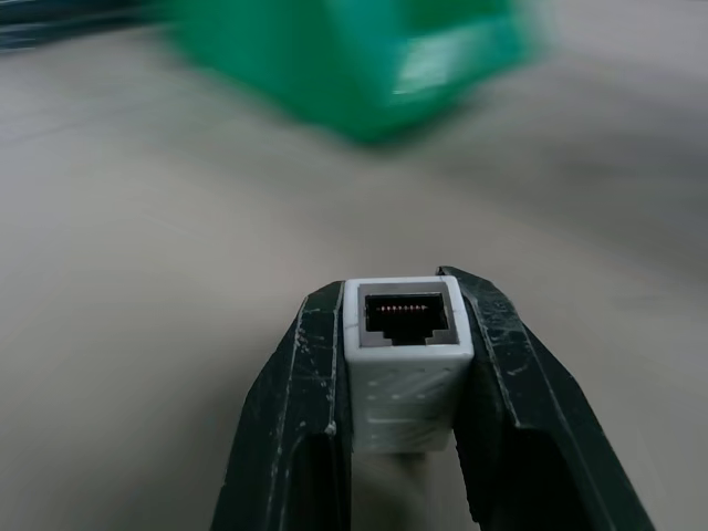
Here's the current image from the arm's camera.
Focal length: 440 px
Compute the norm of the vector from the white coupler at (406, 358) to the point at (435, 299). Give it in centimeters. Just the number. 1.4
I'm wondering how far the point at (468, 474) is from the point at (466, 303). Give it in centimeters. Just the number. 2.8
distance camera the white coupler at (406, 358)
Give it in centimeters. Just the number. 6.7
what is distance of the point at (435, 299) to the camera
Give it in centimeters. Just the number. 7.7
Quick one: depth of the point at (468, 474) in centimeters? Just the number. 7.1
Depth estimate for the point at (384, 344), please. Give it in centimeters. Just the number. 7.1
